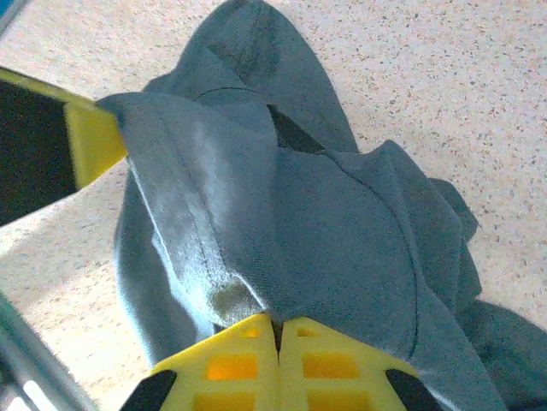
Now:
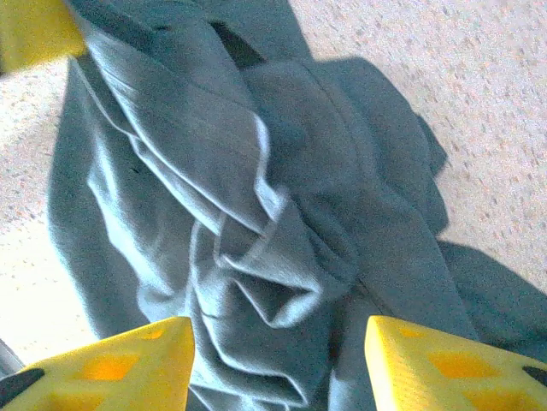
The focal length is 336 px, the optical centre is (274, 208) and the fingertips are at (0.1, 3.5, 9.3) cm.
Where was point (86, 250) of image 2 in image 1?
[150, 301]
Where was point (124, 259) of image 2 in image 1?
[182, 307]
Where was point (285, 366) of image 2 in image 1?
out of view
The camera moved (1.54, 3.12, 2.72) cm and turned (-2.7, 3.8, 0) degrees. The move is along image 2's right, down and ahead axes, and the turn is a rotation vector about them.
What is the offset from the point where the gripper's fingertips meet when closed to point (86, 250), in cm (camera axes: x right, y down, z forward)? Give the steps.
Match in image 1: (150, 301)
Lens distortion: small
With the camera's turn undone = (150, 301) rotated by (2.7, -3.8, 0) degrees = (126, 286)
Disparity in x = 126 - 86 = 40 px
Pixels from centre = 126 - 274 = -148 px
Depth = (focal length * move right - pixels from centre * move ahead) / disparity = (336 * 1.54 - (-148) * 2.72) / 40 = (517.44 - (-402.56)) / 40 = 920 / 40 = 23.0 cm
Right of the camera = (x - centre x) * depth / focal length = (86 - 274) * 23.0 / 336 = -12.9 cm
Down from the camera = (y - centre y) * depth / focal length = (250 - 208) * 23.0 / 336 = 2.9 cm
Offset = (right, down, depth) - fingertips = (-12.9, 2.9, 23.0) - (0.1, 3.5, 9.3) = (-13.0, -0.6, 13.7) cm
Would closing now pinch that exact spot? no
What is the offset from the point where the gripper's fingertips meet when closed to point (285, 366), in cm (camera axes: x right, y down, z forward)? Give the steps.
Match in image 1: out of view, so can't triangulate
Depth by eye: about 16.0 cm
Right of the camera = (x - centre x) * depth / focal length = (285 - 274) * 16.0 / 336 = 0.5 cm
Down from the camera = (y - centre y) * depth / focal length = (366 - 208) * 16.0 / 336 = 7.5 cm
Offset = (right, down, depth) - fingertips = (0.5, 7.5, 16.0) - (0.1, 3.5, 9.3) = (0.4, 4.0, 6.7) cm
Would closing now pinch that exact spot? no
